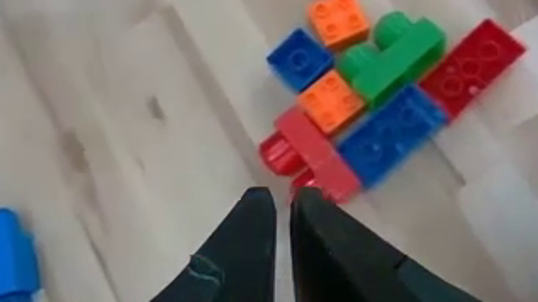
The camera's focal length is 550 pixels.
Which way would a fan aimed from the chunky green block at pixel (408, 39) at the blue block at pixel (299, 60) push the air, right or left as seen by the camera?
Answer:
left
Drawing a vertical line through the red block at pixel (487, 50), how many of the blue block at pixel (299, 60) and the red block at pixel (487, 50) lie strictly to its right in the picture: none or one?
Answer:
none
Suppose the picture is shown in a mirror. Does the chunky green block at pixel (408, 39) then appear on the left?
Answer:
yes
